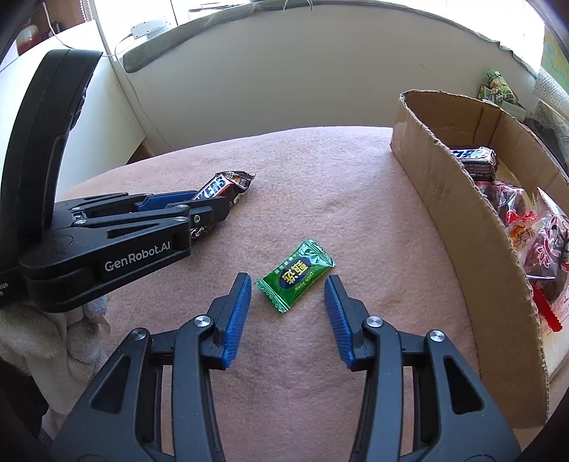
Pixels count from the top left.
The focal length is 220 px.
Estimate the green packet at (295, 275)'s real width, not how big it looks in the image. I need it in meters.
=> 0.021 meters
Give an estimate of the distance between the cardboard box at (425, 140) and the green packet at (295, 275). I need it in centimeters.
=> 11.8 centimeters
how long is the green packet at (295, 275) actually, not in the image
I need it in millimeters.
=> 44 millimeters
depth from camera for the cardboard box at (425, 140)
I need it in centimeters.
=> 11.0 centimeters
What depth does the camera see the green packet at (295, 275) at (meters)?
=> 0.125 meters
